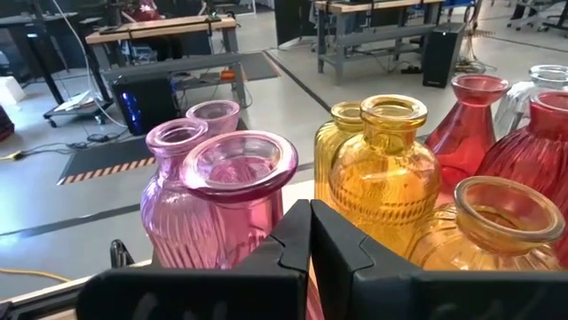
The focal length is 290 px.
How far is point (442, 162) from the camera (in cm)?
25.7
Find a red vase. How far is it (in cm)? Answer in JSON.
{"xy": [460, 141], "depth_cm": 24.7}
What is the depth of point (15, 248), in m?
1.607
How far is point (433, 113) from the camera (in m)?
2.732
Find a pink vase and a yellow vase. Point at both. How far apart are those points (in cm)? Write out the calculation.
Pink vase: pixel (217, 111), depth ~ 20.4 cm
Yellow vase: pixel (385, 167), depth ~ 15.5 cm
Difference in the image plane ~ 10.9 cm
Depth difference = 20.4 - 15.5 = 4.9 cm
Total distance = sqrt(difference in the image plane**2 + depth difference**2) = sqrt(10.9**2 + 4.9**2) = 12.0 cm
